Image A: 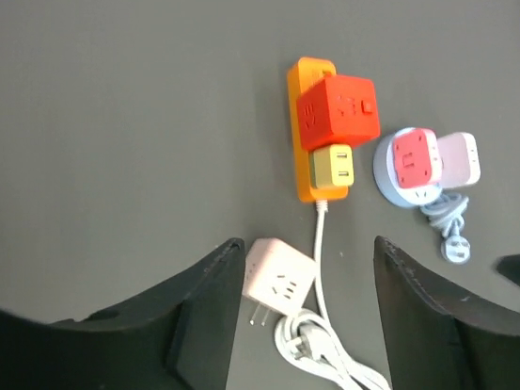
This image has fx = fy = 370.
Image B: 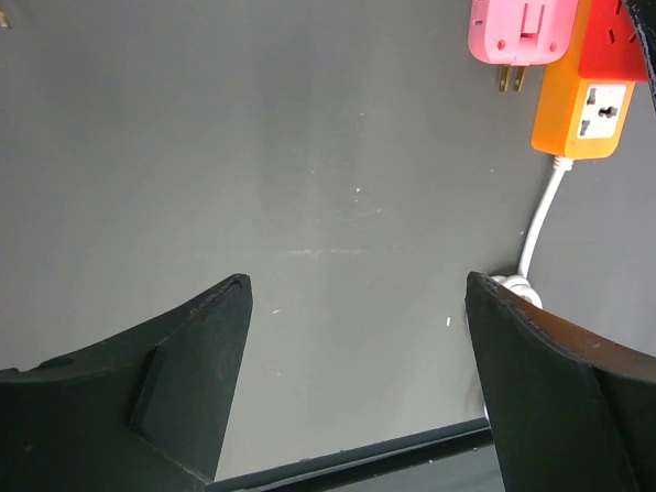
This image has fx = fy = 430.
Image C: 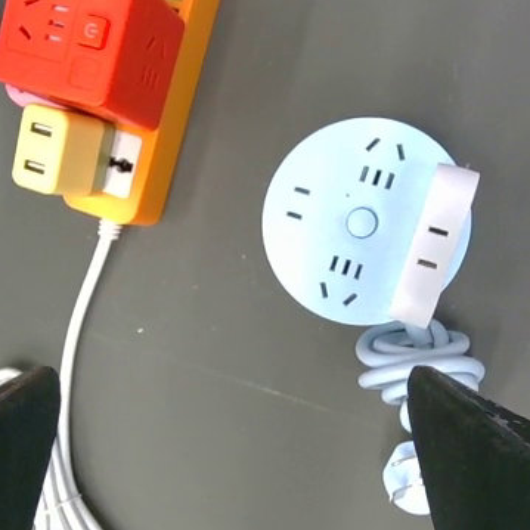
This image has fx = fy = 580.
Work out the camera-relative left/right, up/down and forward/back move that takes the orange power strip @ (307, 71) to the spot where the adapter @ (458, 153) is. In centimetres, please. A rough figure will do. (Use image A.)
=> 18 cm right, then 8 cm down, then 4 cm forward
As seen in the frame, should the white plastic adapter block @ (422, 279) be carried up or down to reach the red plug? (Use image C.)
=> up
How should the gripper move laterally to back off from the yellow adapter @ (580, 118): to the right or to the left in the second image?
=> left
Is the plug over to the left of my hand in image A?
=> no
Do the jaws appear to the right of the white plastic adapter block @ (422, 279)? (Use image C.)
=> no
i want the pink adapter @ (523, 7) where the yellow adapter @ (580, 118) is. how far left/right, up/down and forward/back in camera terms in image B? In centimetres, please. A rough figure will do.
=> 5 cm right, then 5 cm down, then 3 cm forward
